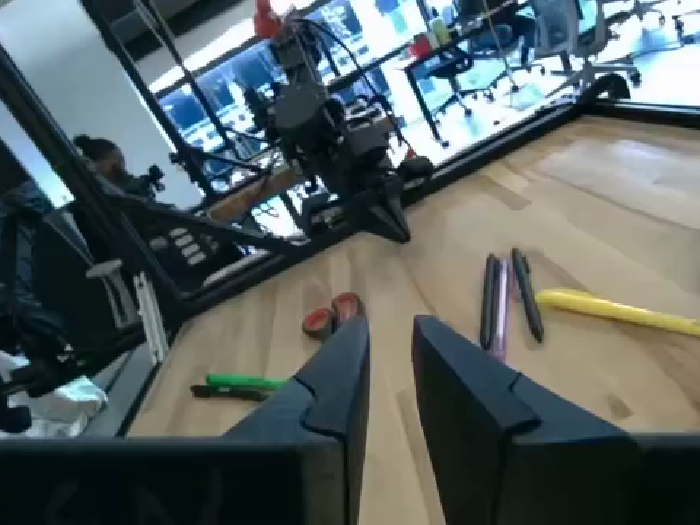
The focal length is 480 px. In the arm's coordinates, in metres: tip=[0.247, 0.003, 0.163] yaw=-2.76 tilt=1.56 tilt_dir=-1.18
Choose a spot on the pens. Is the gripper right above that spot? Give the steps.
Pens: pixel (502, 296)
Going straight down, the gripper lands: below the picture
Error right in the picture: about 0.043 m
Error up in the picture: about 0.282 m
Picture right, in the arm's axes = (cos(yaw), sin(yaw)) = (cos(-2.76), sin(-2.76)) = (-0.928, -0.372)
Picture up, in the arm's axes = (-sin(yaw), cos(yaw)) = (0.372, -0.928)
Move = error right * picture right + error up * picture up = 0.043 * (-0.928, -0.372) + 0.282 * (0.372, -0.928) = (0.065, -0.278) m
Target = tip + move = (0.247, 0.003) + (0.065, -0.278) = (0.312, -0.275) m
Length of the move = sqrt(0.065^2 + (-0.278)^2) = 0.285 m
Lined up (within 0.02 m)? 0.285 >= 0.02, so no
